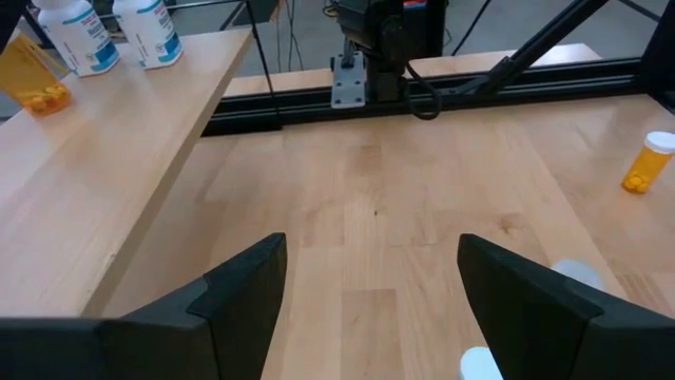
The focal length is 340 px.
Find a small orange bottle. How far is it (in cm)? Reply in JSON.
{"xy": [29, 82], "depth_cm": 29.0}
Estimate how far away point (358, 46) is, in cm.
46.5
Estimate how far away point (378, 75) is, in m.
0.474
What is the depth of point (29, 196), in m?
0.224
